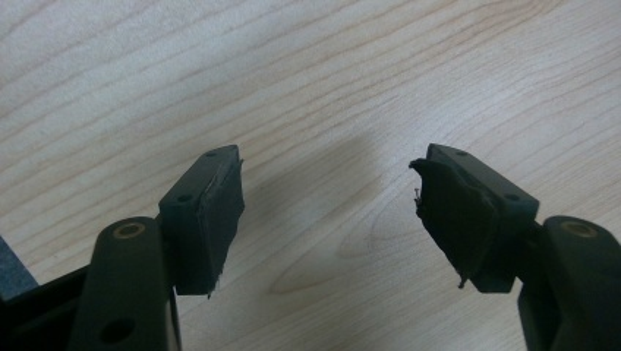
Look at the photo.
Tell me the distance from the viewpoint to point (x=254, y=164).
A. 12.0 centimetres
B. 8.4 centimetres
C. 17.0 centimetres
A.
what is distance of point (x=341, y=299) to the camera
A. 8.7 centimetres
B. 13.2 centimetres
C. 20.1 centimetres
B.
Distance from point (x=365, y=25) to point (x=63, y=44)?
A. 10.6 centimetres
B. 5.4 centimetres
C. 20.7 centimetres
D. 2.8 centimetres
A.
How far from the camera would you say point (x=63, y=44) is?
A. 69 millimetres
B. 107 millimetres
B.
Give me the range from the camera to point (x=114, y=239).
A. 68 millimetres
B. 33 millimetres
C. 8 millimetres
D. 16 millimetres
A.
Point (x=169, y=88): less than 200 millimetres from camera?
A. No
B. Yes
B.
